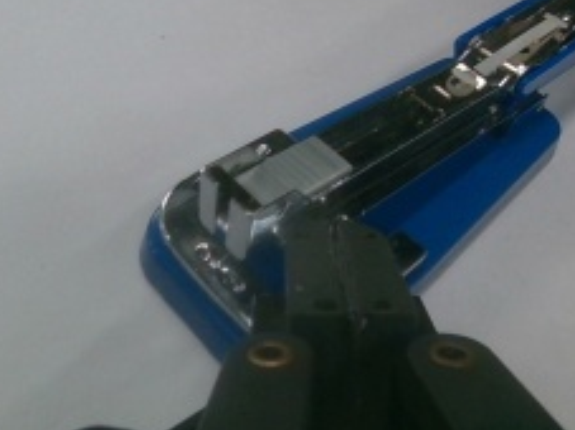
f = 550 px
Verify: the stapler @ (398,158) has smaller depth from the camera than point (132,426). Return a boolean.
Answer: False
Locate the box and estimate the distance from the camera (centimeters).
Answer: Not in frame
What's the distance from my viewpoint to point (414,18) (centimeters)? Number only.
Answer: 22.8
